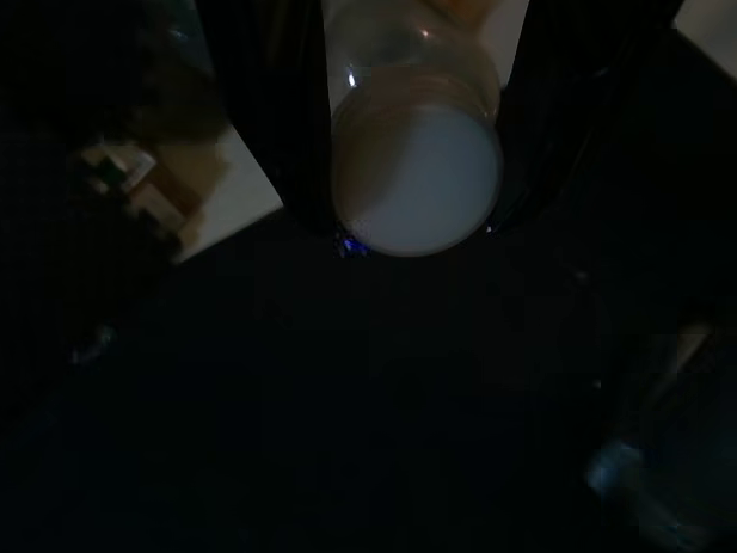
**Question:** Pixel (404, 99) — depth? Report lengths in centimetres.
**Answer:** 8.3

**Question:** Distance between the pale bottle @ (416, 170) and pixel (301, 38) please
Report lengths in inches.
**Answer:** 1.2

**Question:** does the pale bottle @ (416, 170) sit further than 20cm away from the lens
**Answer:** no

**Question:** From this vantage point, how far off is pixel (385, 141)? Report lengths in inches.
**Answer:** 3.4

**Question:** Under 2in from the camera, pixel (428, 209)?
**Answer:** no

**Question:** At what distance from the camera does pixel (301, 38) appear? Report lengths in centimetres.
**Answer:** 6.9

